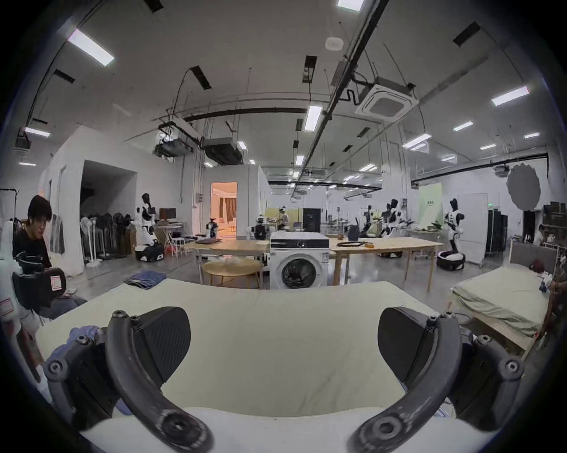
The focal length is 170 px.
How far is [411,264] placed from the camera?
3.229 metres

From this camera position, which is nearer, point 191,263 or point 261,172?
point 191,263

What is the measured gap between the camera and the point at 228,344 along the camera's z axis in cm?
54.5

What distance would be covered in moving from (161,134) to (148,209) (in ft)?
11.592

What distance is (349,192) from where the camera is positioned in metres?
7.963

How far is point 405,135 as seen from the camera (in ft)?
18.224

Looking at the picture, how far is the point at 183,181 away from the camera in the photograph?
5661 millimetres

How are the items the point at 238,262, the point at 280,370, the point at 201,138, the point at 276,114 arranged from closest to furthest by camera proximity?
the point at 280,370
the point at 238,262
the point at 201,138
the point at 276,114

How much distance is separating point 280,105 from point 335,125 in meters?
2.981

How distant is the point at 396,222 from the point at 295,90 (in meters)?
5.072

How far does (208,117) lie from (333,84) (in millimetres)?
3835

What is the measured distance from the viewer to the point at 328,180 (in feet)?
28.395

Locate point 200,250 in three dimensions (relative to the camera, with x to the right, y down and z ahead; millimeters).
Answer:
(-859, 246, 1604)

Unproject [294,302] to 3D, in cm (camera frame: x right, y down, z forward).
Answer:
(6.4, 44.9, 92.9)

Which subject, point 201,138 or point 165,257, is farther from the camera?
point 201,138

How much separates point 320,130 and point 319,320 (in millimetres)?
5143

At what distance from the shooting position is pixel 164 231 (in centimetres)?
399.4

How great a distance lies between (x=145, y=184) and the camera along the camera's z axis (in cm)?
401.8

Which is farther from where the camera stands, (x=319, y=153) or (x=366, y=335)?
(x=319, y=153)

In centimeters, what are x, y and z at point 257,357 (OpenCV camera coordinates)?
(-9.7, 47.8, 49.0)

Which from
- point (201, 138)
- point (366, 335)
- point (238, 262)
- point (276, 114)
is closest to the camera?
point (366, 335)

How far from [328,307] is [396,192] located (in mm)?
6754

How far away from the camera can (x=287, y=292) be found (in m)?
1.061
